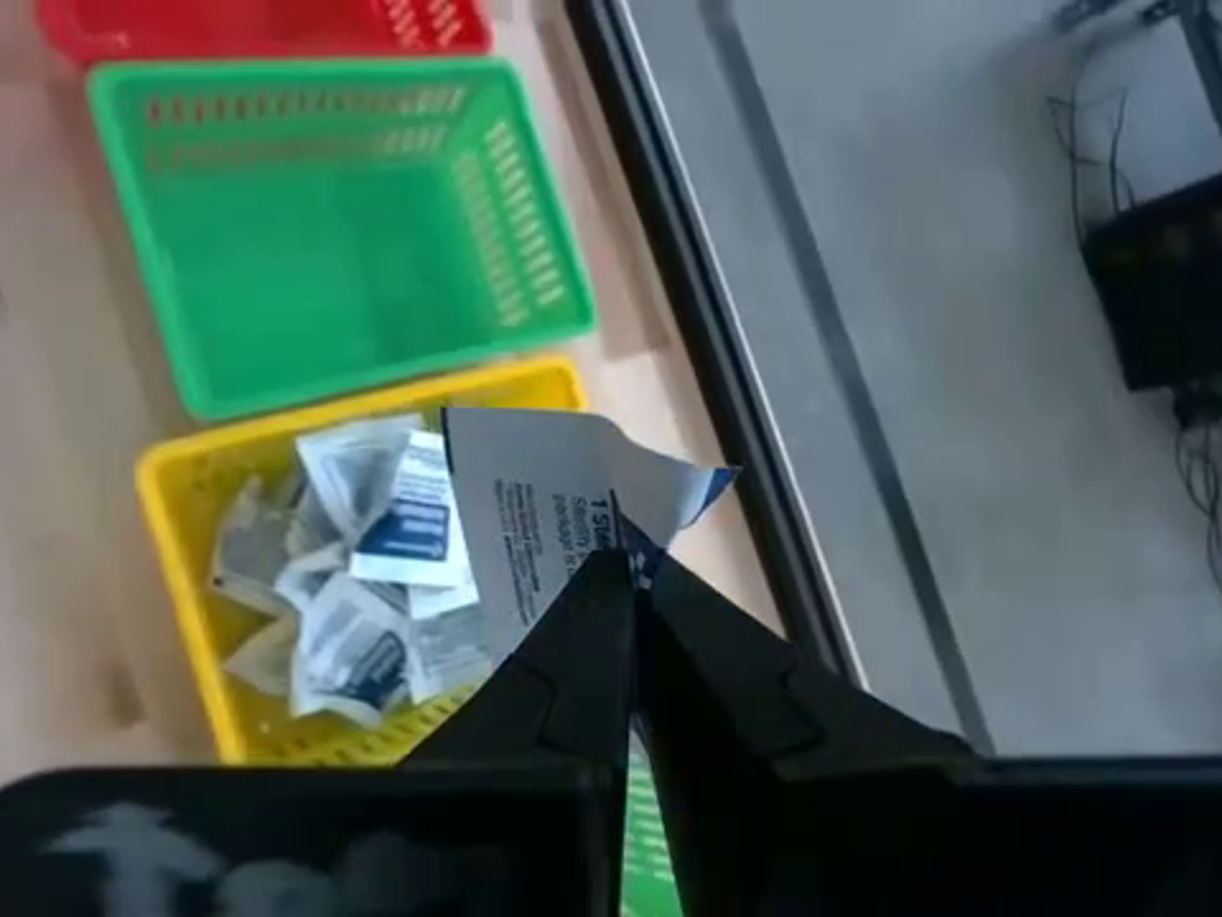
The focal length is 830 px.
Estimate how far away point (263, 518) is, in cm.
29.0
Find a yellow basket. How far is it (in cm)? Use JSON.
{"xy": [197, 469], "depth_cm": 25.8}
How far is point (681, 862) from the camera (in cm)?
8.2
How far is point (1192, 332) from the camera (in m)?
2.365
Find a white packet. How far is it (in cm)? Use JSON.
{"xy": [411, 546], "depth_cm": 27.5}
